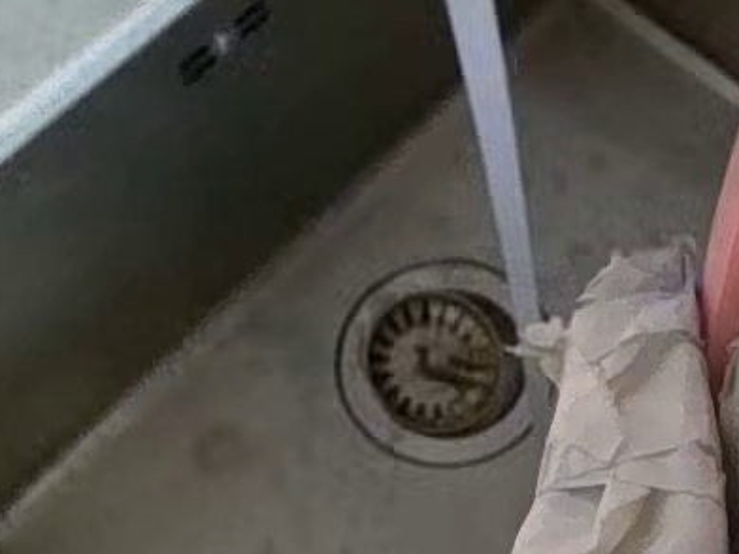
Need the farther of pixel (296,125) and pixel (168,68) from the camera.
Pixel (296,125) is further.

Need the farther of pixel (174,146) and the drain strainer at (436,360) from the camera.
The drain strainer at (436,360) is further.

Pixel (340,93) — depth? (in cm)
59.1 cm, roughly.

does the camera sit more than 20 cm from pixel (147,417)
yes

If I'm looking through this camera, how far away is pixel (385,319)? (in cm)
62.2 cm from the camera.

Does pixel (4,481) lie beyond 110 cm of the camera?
no

